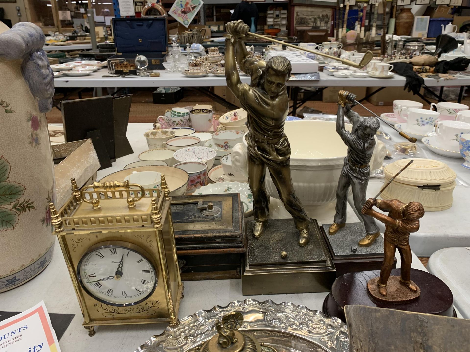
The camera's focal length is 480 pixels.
depth reading for the cream carved lidded box seen at column 421, row 184: 850mm
the cream carved lidded box seen at column 421, row 184 maximum length: 127mm
true length of the porcelain bowl seen at column 309, row 159: 251mm
width of the golf club shaft seen at column 389, row 124: 4mm
measured distance the cream carved lidded box seen at column 421, row 184 to the brass golfer figurine seen at column 264, row 127: 367mm
